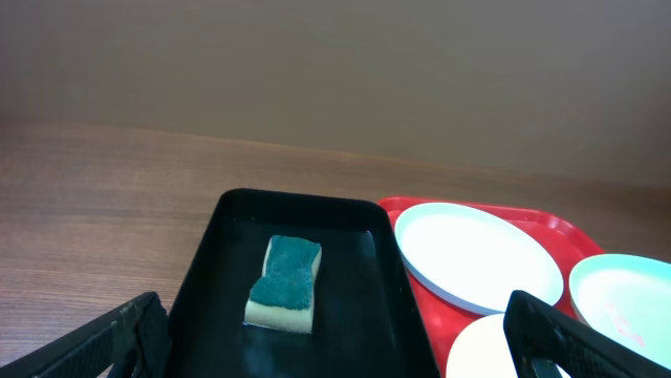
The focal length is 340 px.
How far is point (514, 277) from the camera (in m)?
0.38
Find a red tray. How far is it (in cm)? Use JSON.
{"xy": [569, 246], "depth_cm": 46.2}
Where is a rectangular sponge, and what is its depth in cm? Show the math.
Location: (280, 302)
Edge pixels: (258, 280), (312, 286)
Apparent size = sqrt((312 - 258)^2 + (286 - 280)^2) = 54 px
Physical size: about 4.6 cm
Distance = focal length * physical size / apparent size = 340 * 4.6 / 54 = 29.0 cm
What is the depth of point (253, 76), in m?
0.56
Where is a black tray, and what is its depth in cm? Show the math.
Location: (367, 341)
Edge pixels: (182, 283), (408, 283)
Apparent size = 408 - 182 = 226 px
Physical size: about 19.1 cm
Distance = focal length * physical size / apparent size = 340 * 19.1 / 226 = 28.7 cm
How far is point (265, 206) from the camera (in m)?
0.39
